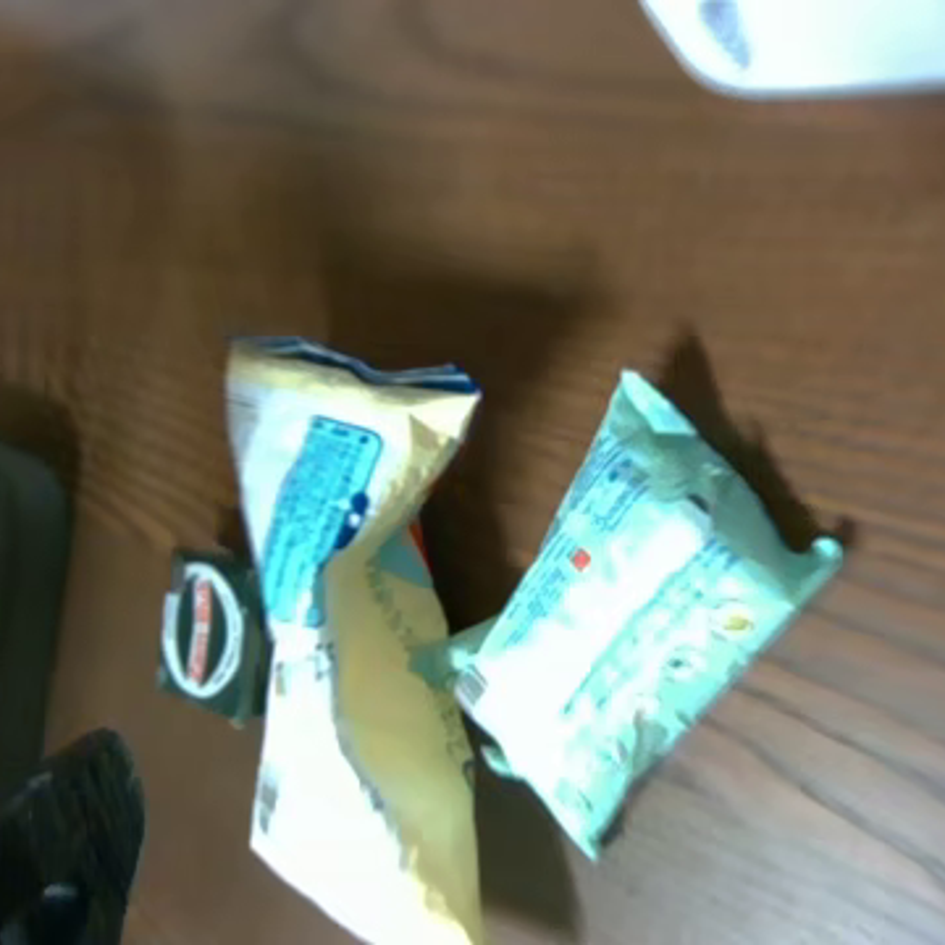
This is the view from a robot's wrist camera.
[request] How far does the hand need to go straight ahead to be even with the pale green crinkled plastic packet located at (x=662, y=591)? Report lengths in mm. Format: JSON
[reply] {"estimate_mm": 117}
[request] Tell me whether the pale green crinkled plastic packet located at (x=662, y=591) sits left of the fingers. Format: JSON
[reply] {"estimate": false}
